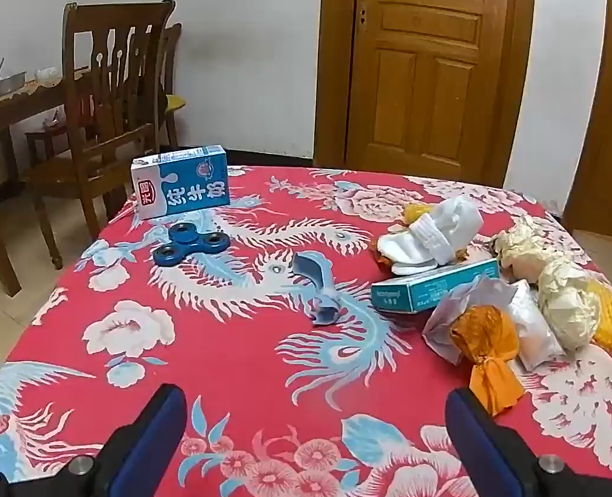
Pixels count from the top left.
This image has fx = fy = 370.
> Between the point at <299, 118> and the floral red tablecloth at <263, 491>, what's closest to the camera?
the floral red tablecloth at <263, 491>
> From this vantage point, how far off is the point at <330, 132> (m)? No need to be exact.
approximately 1.91 meters
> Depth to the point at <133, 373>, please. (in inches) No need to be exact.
approximately 8 inches
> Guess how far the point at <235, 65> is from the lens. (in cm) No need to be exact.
approximately 181 centimeters
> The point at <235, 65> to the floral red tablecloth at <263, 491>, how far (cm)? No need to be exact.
approximately 204 centimeters
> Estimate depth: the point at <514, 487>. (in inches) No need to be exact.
approximately 2 inches
